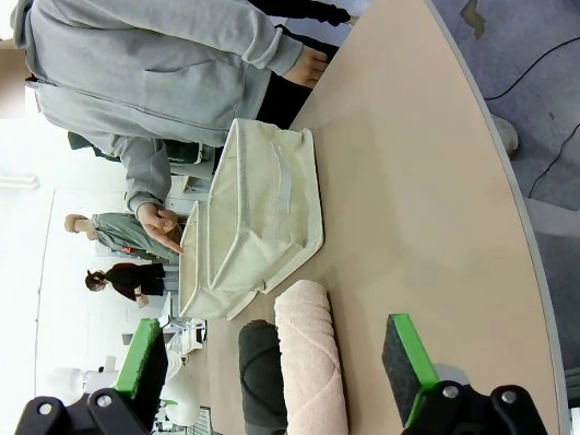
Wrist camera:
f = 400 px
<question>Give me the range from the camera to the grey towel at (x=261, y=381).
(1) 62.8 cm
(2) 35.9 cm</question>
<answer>1</answer>
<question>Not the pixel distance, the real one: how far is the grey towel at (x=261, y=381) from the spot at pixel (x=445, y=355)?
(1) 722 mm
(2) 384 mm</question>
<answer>2</answer>
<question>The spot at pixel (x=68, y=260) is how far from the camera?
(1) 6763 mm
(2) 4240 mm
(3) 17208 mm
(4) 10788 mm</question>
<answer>2</answer>
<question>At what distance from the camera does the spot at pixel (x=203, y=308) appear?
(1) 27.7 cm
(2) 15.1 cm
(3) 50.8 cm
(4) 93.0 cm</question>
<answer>4</answer>
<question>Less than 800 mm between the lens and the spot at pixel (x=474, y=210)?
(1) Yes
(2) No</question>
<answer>1</answer>
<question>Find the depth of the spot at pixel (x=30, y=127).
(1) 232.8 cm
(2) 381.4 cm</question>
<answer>2</answer>
